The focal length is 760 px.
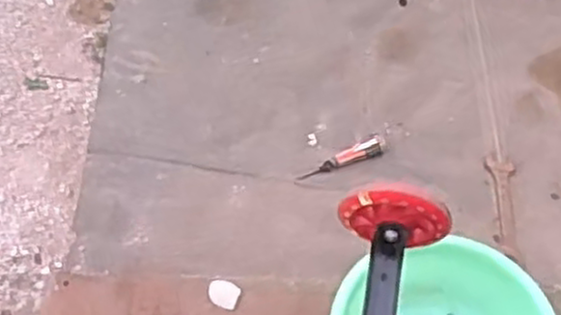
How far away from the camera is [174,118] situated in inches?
61.38

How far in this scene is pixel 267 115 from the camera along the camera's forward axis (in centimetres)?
156.8

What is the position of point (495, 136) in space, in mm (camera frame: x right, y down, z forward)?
(443, -43, 1563)

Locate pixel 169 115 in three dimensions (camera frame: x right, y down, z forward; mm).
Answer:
(-229, -87, 1561)

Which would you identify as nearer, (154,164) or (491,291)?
(491,291)

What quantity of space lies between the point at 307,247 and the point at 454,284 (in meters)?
0.270

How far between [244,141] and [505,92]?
0.562m

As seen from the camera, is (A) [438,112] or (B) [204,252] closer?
(B) [204,252]

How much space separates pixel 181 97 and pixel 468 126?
60.2 cm

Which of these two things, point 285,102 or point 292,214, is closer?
point 292,214

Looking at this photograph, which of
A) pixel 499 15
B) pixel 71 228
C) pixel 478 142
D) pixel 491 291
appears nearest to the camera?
pixel 491 291

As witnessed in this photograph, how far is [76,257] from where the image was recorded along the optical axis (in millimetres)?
1381

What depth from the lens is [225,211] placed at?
4.717ft

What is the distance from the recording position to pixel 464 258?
51.37 inches

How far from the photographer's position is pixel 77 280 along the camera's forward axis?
1352 millimetres

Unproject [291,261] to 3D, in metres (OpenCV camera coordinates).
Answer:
(0.019, 0.189, 1.390)

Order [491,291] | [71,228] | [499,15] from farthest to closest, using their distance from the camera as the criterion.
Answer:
[499,15] → [71,228] → [491,291]

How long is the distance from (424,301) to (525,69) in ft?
2.016

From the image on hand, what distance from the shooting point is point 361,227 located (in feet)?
2.483

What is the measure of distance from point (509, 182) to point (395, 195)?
34.40 inches

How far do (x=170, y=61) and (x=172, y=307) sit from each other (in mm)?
559

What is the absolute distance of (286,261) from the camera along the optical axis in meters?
1.389

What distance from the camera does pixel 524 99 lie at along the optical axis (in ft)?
5.249
